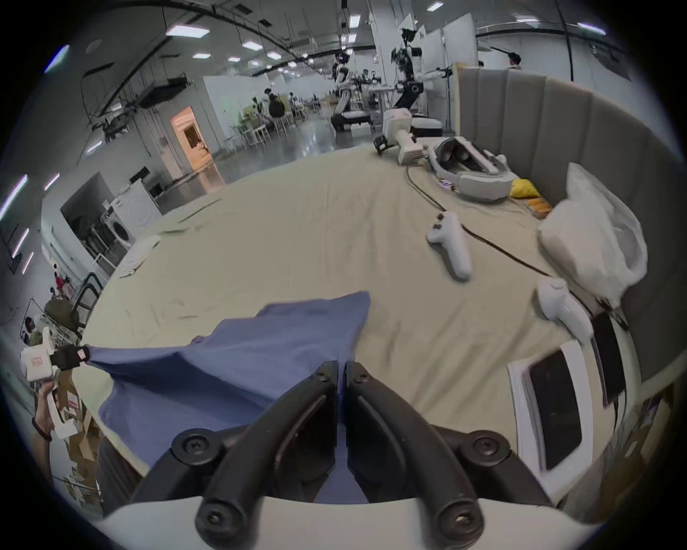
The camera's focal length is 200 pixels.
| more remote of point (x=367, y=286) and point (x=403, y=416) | point (x=367, y=286) |
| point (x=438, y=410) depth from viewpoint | 17.8 centimeters |
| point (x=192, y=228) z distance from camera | 60.1 centimeters |
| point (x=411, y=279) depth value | 29.7 centimeters |
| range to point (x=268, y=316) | 29.4 centimeters |
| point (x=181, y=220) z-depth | 71.0 centimeters |
